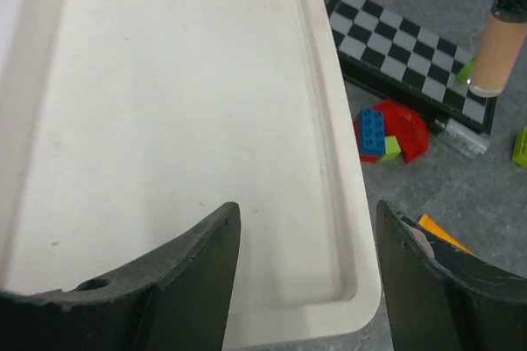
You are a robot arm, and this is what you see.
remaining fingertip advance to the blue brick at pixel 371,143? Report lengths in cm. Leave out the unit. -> 26.0
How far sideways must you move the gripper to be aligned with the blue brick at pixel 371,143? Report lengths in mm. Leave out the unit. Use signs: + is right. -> 84
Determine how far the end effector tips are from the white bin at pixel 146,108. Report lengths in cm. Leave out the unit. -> 13.0
